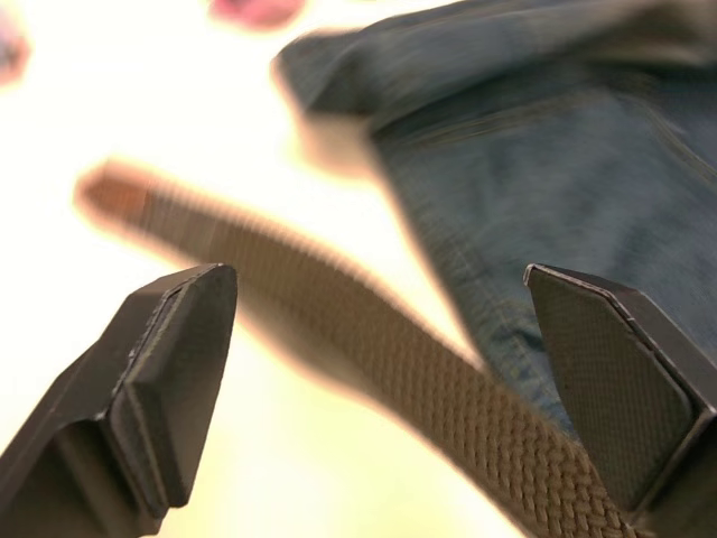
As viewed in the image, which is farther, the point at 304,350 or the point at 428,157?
the point at 428,157

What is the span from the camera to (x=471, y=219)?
0.661ft

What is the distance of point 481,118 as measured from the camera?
0.740 feet

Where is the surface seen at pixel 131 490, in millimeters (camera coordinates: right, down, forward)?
(-31, 31, 60)

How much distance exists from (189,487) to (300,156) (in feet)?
0.645

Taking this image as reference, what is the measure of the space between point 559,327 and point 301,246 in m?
0.135

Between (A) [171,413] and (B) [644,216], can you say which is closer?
(A) [171,413]

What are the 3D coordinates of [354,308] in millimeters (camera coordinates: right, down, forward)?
(-1, 18, 183)

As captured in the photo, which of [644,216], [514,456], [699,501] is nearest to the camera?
[699,501]

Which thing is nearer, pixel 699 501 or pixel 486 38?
pixel 699 501

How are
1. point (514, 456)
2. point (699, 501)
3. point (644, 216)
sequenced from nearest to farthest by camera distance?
point (699, 501), point (514, 456), point (644, 216)

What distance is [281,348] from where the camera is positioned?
17.9 cm

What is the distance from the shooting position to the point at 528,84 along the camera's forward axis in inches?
8.94

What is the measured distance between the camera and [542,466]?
0.143 metres

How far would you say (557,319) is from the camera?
0.297 feet

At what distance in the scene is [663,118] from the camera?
0.738 feet

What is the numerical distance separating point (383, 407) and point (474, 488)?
0.041 metres

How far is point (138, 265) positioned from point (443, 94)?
0.166m

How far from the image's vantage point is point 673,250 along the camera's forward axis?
0.605 ft

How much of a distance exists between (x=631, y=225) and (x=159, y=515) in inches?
8.11

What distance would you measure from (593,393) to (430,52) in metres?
0.179

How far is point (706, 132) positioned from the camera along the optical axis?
220 mm

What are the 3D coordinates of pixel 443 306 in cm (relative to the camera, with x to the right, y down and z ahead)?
(3.5, 1.7, 18.4)
